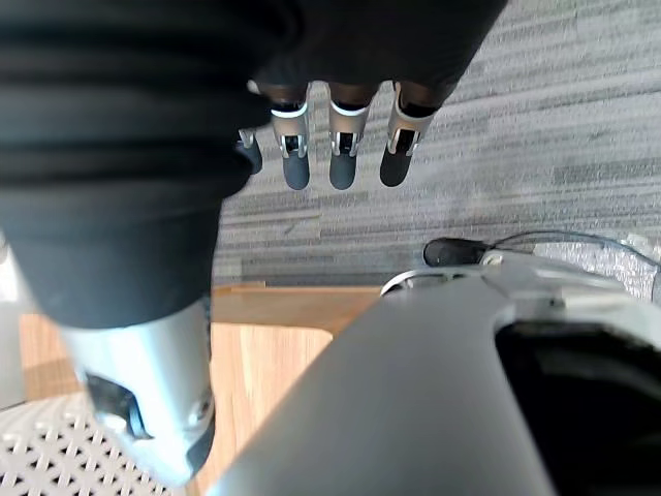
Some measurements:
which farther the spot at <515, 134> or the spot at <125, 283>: spot at <515, 134>
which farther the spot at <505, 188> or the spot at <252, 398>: spot at <505, 188>
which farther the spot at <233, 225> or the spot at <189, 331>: spot at <233, 225>
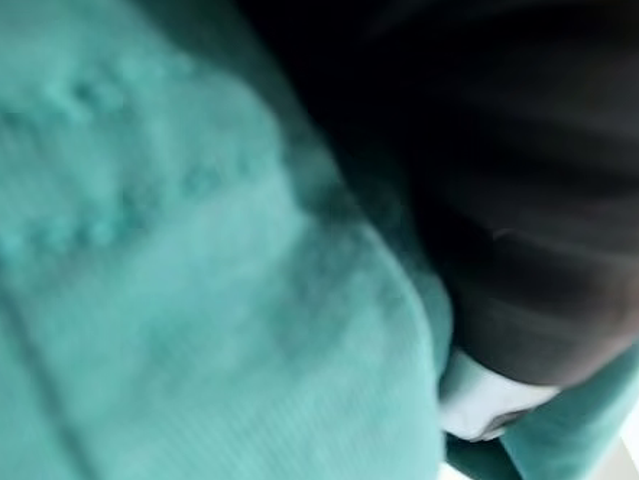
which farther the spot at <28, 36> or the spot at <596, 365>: spot at <596, 365>
